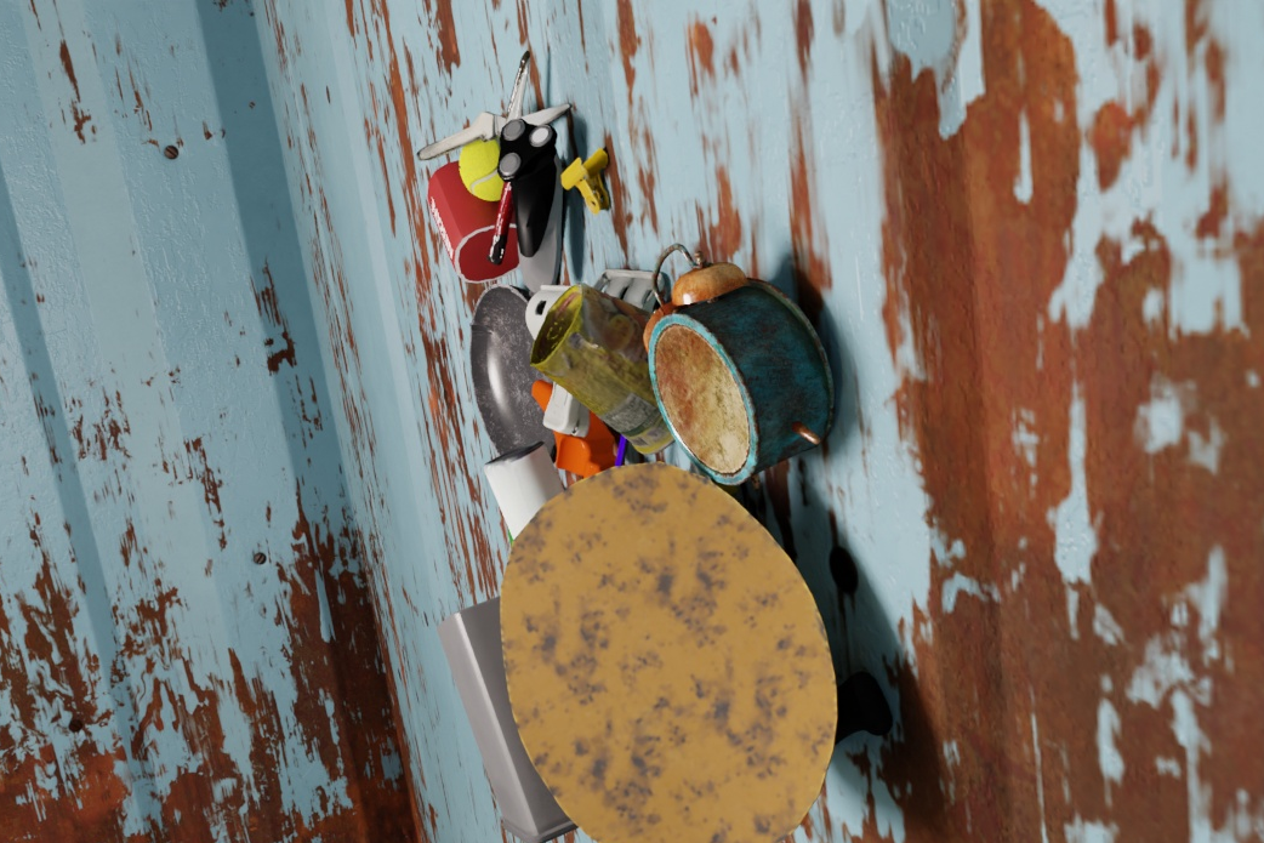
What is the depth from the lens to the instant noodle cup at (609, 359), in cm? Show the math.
Edges: (537, 332), (671, 440)
Actual size across the view: about 12.3 cm
Size in the image = sqrt((671 - 537)^2 + (440 - 332)^2) = 172 px
Focal length: about 1110 px
Distance = focal length * actual size / size in the image = 1110 * 12.3 / 172 = 79.4 cm
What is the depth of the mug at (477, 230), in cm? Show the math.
Edges: (447, 162), (496, 278)
Actual size across the view: about 13.1 cm
Size in the image = sqrt((496 - 447)^2 + (278 - 162)^2) = 126 px
Distance = focal length * actual size / size in the image = 1110 * 13.1 / 126 = 115.4 cm
